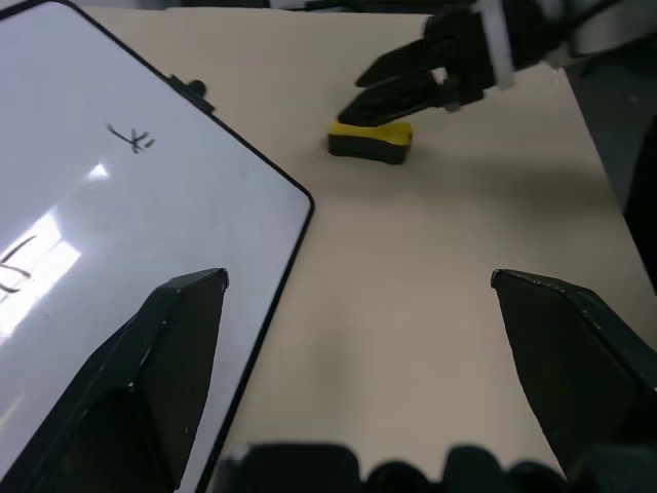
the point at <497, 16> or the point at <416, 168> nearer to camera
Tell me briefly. The point at <497, 16>, by the look of it.
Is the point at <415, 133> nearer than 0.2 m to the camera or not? no
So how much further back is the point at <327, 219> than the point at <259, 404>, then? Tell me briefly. by 0.089 m
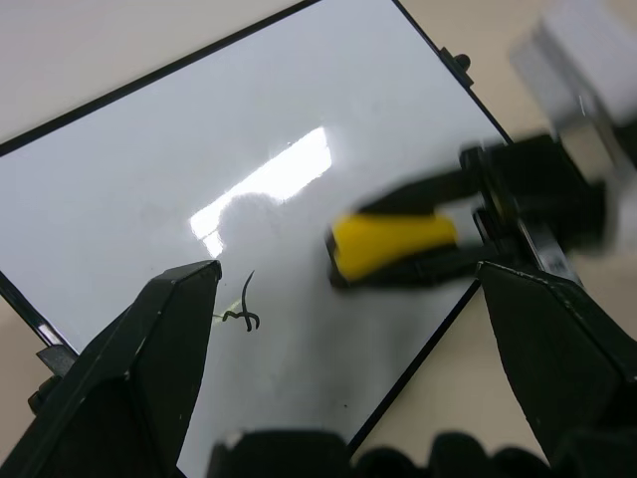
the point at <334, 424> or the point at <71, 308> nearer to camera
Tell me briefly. The point at <71, 308>, by the look of it.
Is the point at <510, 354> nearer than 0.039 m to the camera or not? no
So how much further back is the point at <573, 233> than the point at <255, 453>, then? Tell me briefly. by 0.097 m
